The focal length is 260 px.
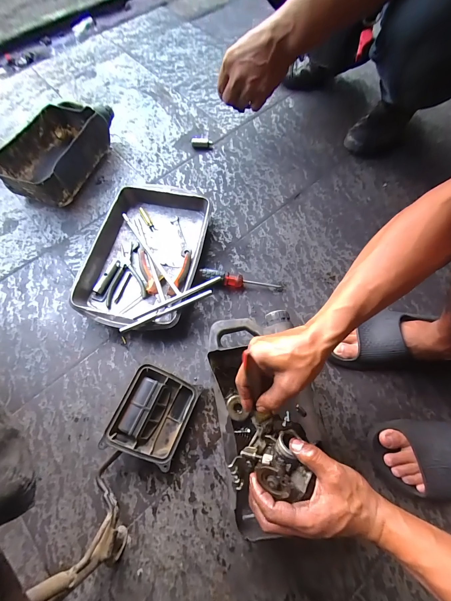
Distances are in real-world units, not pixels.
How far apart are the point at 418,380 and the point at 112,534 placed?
59.4cm

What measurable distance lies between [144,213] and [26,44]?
3.659 ft

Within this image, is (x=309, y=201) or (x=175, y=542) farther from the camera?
(x=309, y=201)

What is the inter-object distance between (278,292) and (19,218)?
27.15 inches

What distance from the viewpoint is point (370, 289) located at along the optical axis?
1.010 feet

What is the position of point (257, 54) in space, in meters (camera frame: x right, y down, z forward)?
(0.050, -0.377, 0.401)

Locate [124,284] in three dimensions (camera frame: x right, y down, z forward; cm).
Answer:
(-23.0, -3.8, 59.7)

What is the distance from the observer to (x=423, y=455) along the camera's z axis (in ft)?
1.38

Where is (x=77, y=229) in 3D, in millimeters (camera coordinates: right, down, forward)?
(-377, -180, 664)

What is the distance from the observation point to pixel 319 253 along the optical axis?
60.8 cm

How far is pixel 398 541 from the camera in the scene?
0.27 m

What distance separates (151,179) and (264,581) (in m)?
0.86

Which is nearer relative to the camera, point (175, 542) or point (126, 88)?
point (175, 542)

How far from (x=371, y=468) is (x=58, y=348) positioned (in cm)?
64.6

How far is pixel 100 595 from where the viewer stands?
0.41 meters

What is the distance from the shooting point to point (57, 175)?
24.51 inches

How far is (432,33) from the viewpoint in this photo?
351 millimetres

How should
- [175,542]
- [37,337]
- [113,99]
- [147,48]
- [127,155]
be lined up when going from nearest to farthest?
1. [175,542]
2. [37,337]
3. [127,155]
4. [113,99]
5. [147,48]

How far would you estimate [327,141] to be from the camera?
2.365ft

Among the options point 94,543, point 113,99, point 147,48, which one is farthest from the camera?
point 147,48

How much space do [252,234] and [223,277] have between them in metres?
0.14

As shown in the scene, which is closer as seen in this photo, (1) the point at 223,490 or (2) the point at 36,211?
(1) the point at 223,490

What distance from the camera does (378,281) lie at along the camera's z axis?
30.7 cm
